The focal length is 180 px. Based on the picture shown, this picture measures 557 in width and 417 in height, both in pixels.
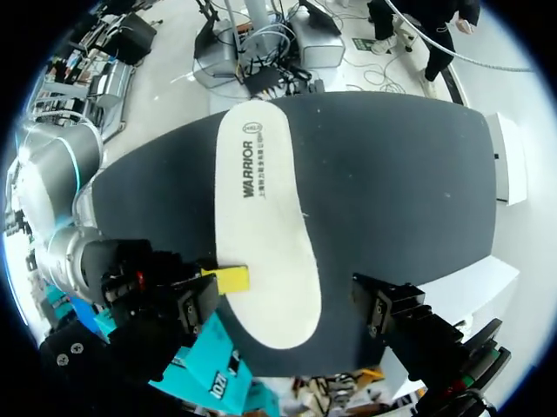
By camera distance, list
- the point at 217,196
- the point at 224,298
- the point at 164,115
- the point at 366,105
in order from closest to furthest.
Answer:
the point at 217,196 → the point at 366,105 → the point at 224,298 → the point at 164,115

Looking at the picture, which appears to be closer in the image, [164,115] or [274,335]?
[274,335]

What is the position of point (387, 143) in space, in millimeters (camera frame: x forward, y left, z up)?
(260, -176, 118)

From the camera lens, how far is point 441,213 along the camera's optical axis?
26.8cm

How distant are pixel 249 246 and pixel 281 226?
0.102 ft

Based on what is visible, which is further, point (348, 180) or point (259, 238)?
point (348, 180)

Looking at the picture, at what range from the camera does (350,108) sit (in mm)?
256

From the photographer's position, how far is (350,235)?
29.2 cm

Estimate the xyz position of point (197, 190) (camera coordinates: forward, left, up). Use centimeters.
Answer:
(30.0, 15.2, 4.1)

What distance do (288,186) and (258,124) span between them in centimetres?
6.3

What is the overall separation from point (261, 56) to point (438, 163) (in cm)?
101.4

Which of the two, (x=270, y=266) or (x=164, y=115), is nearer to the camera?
(x=270, y=266)

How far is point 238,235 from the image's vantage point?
0.479 ft

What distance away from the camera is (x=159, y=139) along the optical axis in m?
0.291

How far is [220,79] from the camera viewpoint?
2.548ft

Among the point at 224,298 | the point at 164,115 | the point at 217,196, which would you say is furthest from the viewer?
the point at 164,115

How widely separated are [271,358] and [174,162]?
50.2 cm

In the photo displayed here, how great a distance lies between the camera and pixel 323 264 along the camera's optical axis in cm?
30.4

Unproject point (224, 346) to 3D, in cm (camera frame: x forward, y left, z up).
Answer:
(32.2, 13.5, -30.1)

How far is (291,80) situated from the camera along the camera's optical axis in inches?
31.84

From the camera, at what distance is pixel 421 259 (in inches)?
11.30

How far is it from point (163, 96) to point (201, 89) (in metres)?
0.370

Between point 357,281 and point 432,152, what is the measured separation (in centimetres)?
32.8
